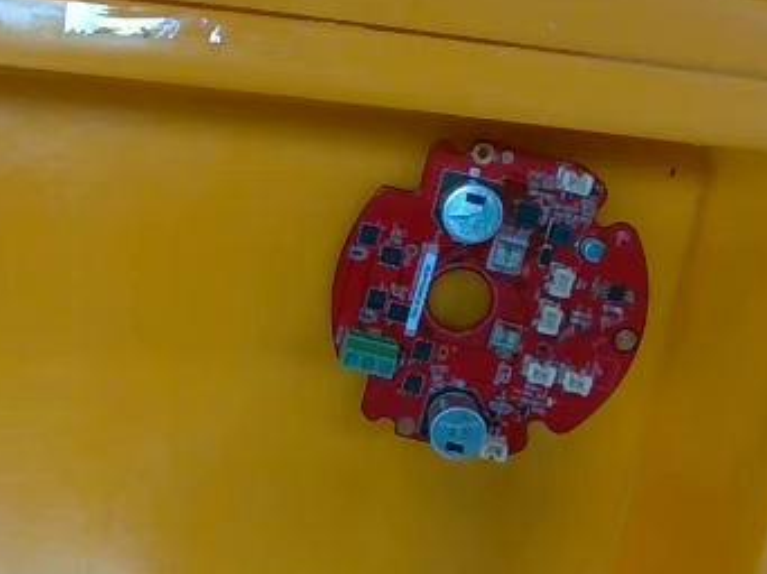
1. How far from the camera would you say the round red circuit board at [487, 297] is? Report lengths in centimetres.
26.1
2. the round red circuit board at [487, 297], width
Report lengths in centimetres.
9.1
